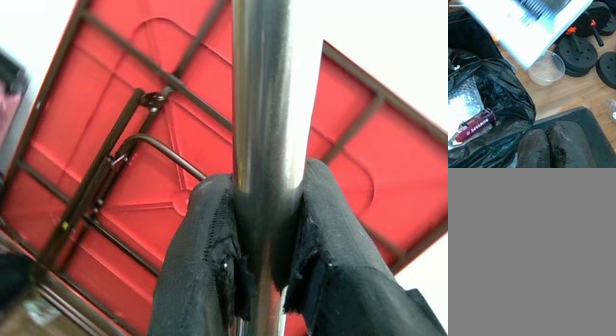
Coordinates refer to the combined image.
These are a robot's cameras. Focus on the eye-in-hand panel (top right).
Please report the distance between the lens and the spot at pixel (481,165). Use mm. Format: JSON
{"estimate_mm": 718}
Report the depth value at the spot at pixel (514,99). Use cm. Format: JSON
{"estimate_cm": 78.0}
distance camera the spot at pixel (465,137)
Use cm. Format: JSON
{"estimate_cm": 73.1}
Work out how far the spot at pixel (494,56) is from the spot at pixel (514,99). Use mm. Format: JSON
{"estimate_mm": 148}
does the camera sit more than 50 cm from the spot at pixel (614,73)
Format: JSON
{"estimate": true}
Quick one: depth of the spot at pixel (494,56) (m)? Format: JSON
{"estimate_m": 0.793}
